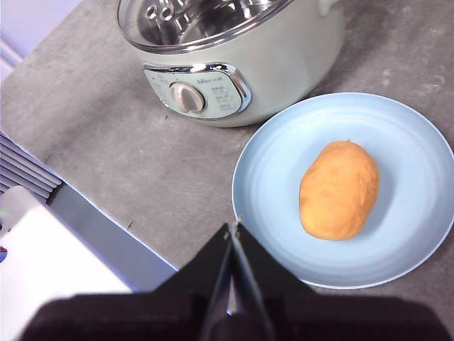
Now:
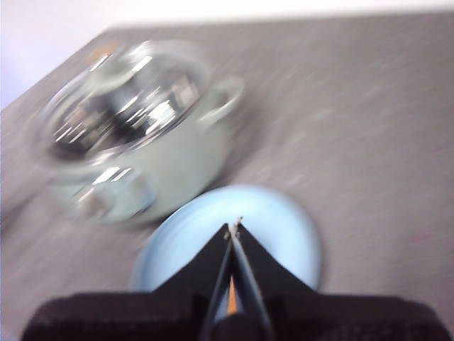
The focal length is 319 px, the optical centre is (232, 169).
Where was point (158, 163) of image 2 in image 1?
[258, 56]
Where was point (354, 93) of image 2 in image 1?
out of view
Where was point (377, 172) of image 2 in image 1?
out of view
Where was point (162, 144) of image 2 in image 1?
[266, 30]
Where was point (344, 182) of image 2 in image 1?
out of view
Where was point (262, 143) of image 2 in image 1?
[385, 37]
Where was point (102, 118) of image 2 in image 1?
out of view
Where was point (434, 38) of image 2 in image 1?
out of view
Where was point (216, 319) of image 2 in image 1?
on the gripper
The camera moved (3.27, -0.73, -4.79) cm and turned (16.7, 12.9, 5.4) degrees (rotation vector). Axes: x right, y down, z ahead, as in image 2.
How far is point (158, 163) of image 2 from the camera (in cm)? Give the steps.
Same point in image 1: (258, 56)
Lens distortion: small
Corrected for the turn = (258, 56) rotated by (-16.7, -12.9, -5.4) degrees = (180, 155)
Shift in x = 180 - 158 = 22 px
Pixels from centre = 180 - 232 = -52 px
Depth = (focal length * move right - pixels from centre * move ahead) / shift = (319 * 3.27 - (-52) * (-4.79)) / 22 = (1043.13 - 249.08) / 22 = 794.05 / 22 = 36.1 cm
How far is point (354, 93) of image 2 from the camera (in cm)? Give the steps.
Same point in image 1: out of view, so can't triangulate
Depth by eye ≈ 52.4 cm
